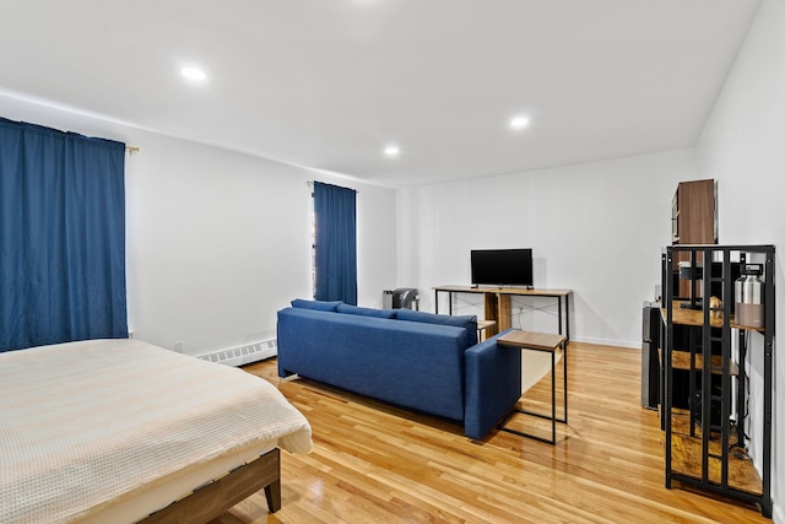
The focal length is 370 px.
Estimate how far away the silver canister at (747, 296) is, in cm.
177.6
